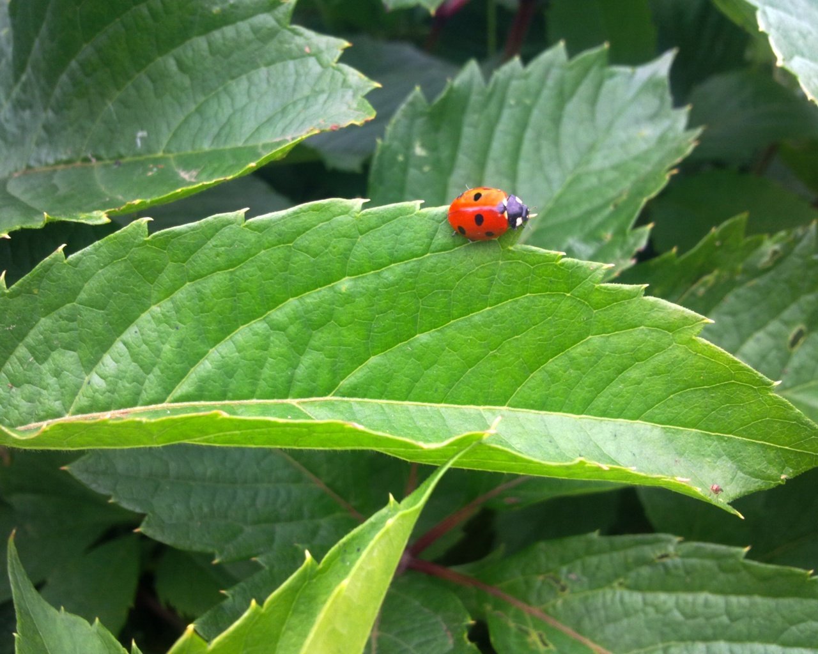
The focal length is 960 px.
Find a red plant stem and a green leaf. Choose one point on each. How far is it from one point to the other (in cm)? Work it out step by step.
Red plant stem: pixel (460, 517), depth ≈ 10.0 cm
Green leaf: pixel (544, 148), depth ≈ 10.8 cm
Difference across the image ≈ 4.1 cm
Depth difference = 10.8 - 10.0 = 0.8 cm
Distance = √(difference across the image² + depth difference²) = √(4.1² + 0.8²) = 4.2 cm
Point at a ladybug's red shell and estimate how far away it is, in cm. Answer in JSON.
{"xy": [486, 213], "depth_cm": 8.3}
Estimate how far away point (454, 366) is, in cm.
8.1
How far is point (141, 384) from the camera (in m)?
0.080
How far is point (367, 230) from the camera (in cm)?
8.0
